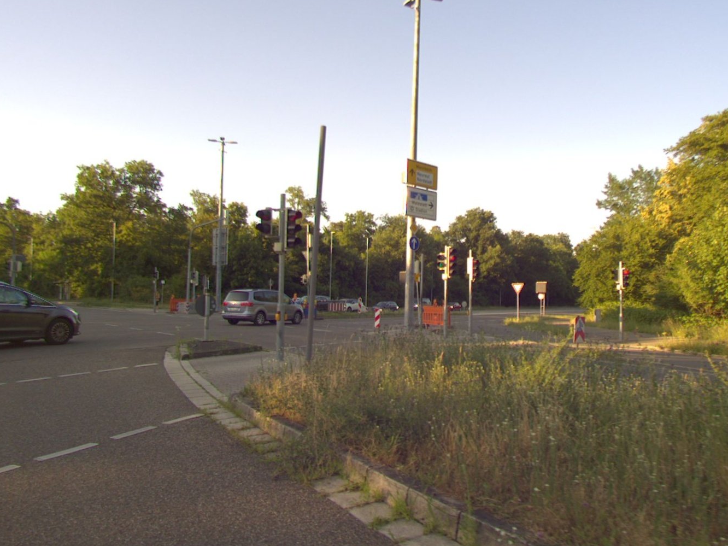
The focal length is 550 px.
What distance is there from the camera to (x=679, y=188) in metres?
47.7

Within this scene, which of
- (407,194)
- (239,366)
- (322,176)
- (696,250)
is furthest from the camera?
(696,250)

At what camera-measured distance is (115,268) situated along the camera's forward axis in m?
71.5

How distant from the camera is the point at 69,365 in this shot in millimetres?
10919

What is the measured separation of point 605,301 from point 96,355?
40.8 meters

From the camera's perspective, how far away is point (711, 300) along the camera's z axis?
2760cm

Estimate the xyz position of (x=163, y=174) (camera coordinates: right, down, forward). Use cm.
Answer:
(-2902, -1391, 8172)

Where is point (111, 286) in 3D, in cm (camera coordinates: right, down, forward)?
(-3190, 161, 7158)

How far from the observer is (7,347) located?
14.1 meters

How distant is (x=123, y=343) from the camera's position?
50.6ft

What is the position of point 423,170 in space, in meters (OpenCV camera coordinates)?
(2.50, -4.09, 22.44)

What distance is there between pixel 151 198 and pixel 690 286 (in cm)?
7225

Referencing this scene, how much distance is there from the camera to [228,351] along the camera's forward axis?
42.4ft

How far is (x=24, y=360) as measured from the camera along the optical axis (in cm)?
1163

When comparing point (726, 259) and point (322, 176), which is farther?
point (726, 259)

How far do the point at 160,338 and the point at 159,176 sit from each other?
6923 cm

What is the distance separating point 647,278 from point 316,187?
4126 cm

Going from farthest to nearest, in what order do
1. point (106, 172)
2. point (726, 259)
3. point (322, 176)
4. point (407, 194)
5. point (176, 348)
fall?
point (106, 172) → point (726, 259) → point (407, 194) → point (176, 348) → point (322, 176)

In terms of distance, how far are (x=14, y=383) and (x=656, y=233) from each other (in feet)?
148

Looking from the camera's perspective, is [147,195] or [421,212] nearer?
[421,212]

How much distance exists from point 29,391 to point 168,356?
4.63 meters

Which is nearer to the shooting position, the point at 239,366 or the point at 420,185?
the point at 239,366

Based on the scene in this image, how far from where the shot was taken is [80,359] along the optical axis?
469 inches
